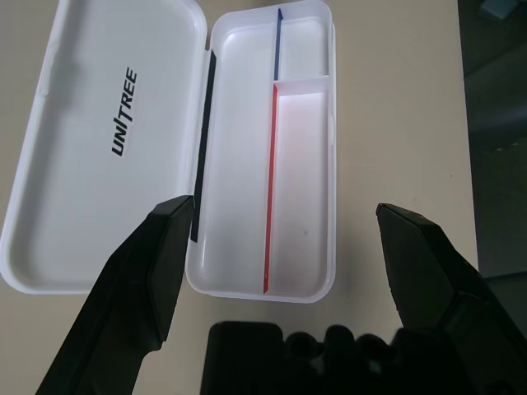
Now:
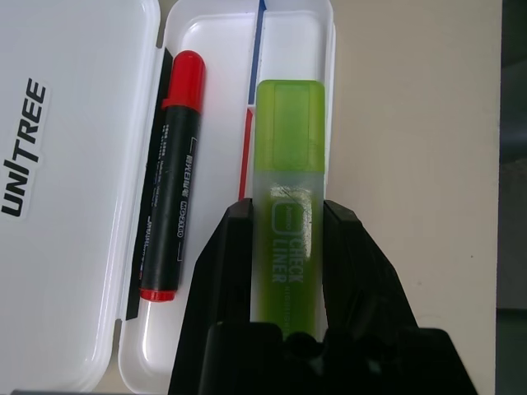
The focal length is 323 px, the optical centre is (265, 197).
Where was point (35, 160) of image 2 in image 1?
[130, 119]
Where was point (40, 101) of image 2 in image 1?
[133, 82]
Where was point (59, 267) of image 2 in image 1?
[144, 196]
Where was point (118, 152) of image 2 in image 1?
[181, 122]
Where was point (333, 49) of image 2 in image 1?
[334, 41]
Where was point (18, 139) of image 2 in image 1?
[121, 105]
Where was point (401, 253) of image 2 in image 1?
[394, 178]
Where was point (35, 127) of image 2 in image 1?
[131, 99]
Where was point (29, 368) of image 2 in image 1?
hidden
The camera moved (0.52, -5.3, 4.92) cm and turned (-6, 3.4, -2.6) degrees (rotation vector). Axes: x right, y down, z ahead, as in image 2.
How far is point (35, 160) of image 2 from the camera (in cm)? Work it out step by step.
In image 1: (130, 119)
Lens distortion: small
With the camera's turn undone = (130, 119) rotated by (6, -3.4, 2.6) degrees = (107, 72)
Parallax in y = 72 - 160 = -88 px
Pixels from centre = 72 - 197 = -125 px
Depth = (focal length · move down - pixels from centre · move ahead) / parallax = (323 · (-5.3) - (-125) · 4.92) / (-88) = (-1711.9 - (-615)) / (-88) = -1096.9 / (-88) = 12.5 cm
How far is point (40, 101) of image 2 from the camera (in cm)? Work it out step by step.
In image 1: (133, 82)
Lens distortion: small
With the camera's turn undone = (133, 82) rotated by (6, -3.4, 2.6) degrees = (110, 32)
Parallax in x = 110 - 40 = 70 px
Pixels from centre = 110 - 265 = -155 px
Depth = (focal length · move right - pixels from centre · move ahead) / parallax = (323 · 0.52 - (-155) · 4.92) / 70 = (167.96 - (-762.6)) / 70 = 930.56 / 70 = 13.3 cm
